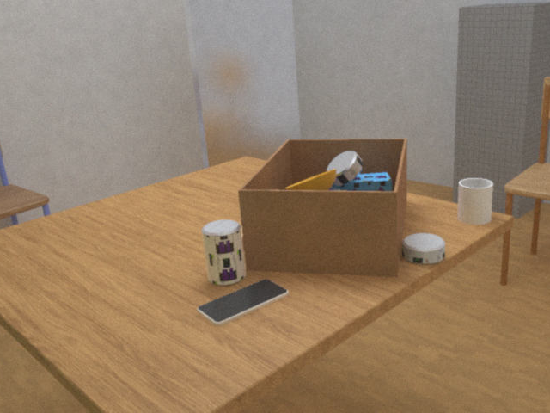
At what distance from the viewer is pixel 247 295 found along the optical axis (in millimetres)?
1033

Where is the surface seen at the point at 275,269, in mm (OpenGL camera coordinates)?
(1, -125, -1130)

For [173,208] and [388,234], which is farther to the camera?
[173,208]

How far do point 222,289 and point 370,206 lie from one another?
0.320m

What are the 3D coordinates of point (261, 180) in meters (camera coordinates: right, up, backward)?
(-0.028, 0.056, -1.218)

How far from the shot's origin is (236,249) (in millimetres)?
1075

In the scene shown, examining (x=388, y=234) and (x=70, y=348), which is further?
(x=388, y=234)

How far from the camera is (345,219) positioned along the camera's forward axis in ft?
3.457

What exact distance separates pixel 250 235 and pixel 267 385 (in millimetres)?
357

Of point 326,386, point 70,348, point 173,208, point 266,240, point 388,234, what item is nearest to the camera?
point 70,348

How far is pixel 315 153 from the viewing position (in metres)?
1.437

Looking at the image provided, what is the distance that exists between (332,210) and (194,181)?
2.557 feet

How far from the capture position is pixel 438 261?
1.106m

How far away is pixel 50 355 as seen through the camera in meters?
0.920

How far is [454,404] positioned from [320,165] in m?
0.930

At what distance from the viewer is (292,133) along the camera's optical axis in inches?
115.67

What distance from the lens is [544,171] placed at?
2.452m
